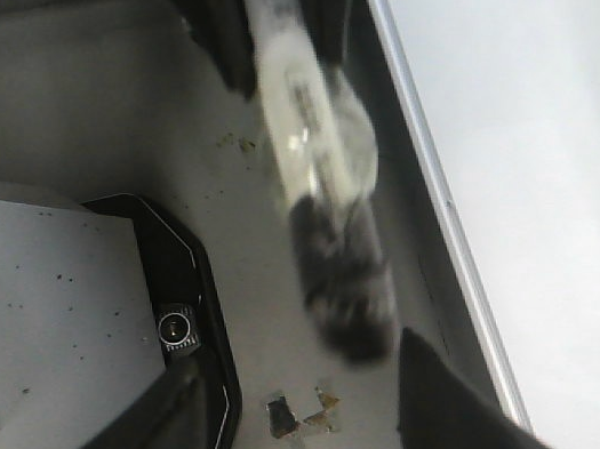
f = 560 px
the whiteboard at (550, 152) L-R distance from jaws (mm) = right 152
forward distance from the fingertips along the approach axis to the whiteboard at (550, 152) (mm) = 236
